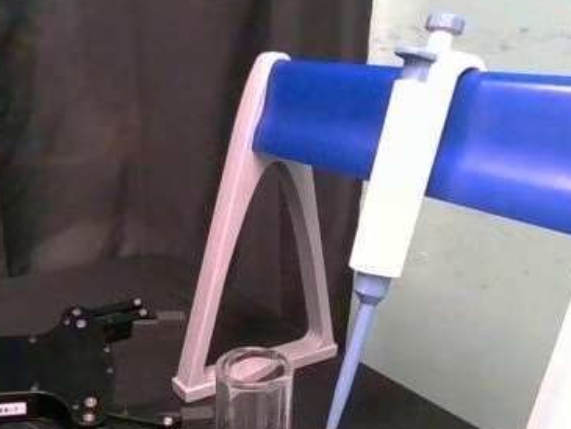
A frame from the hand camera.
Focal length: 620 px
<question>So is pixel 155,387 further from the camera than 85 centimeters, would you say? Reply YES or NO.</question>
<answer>NO</answer>
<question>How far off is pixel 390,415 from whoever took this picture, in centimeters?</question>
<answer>50.6 centimeters</answer>
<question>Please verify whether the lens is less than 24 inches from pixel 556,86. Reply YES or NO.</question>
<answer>YES</answer>
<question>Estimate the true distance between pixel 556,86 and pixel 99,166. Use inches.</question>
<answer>23.1 inches</answer>
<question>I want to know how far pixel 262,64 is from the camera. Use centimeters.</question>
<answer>47.6 centimeters</answer>
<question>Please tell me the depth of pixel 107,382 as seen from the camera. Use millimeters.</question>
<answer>323 millimeters</answer>
